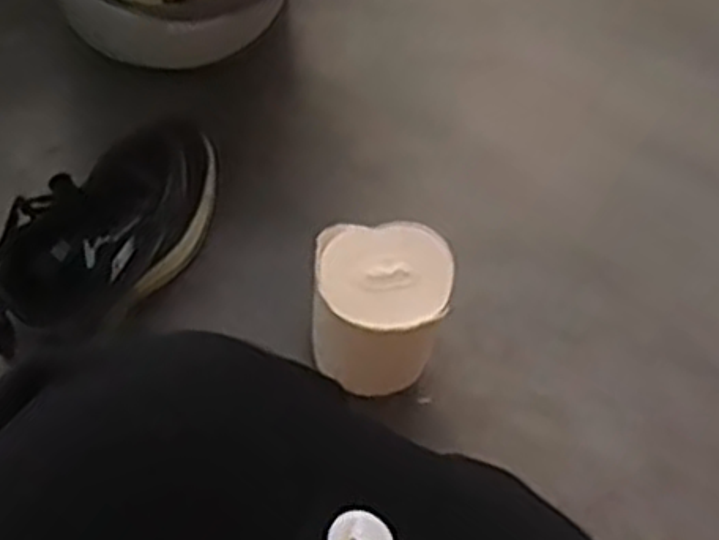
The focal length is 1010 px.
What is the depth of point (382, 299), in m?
0.697
